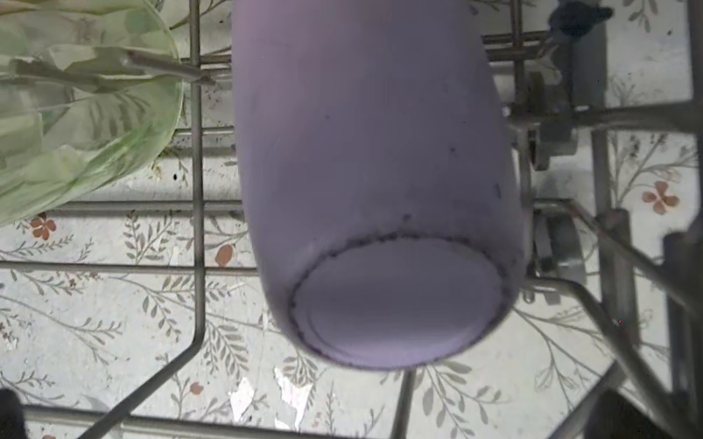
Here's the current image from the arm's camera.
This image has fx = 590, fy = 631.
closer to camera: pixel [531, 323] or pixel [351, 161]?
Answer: pixel [351, 161]
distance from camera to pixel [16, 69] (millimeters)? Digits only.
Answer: 157
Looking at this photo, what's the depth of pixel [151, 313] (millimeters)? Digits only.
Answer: 297
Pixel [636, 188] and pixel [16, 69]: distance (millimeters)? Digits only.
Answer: 231
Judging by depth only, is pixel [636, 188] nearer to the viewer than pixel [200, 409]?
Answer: yes
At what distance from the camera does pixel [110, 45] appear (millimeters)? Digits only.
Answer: 194
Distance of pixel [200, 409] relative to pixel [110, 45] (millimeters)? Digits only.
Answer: 173
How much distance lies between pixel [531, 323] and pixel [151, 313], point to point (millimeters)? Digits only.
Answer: 175
